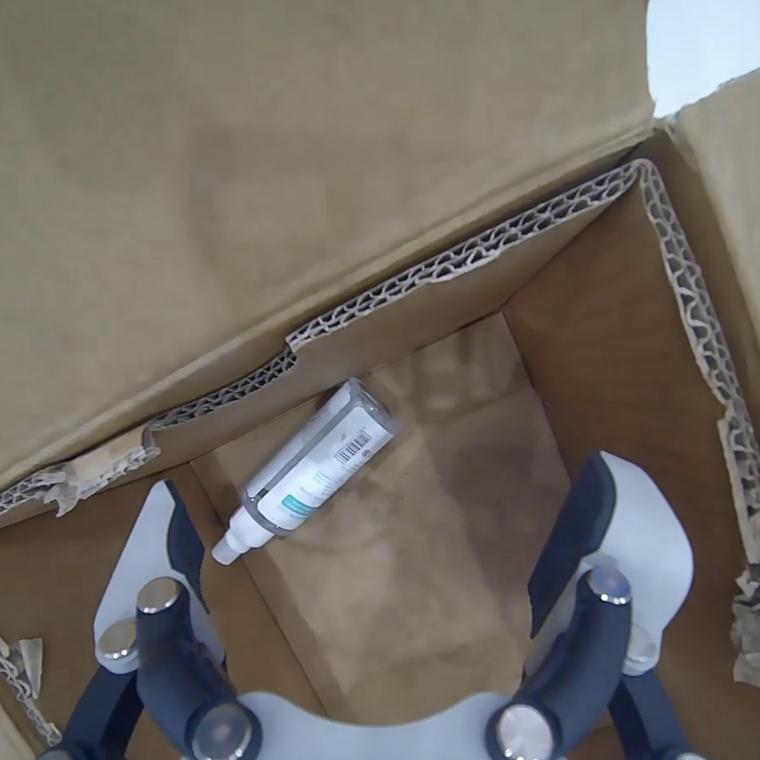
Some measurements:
[INFO] the white bottle vs the brown corrugated cardboard box closest: The brown corrugated cardboard box.
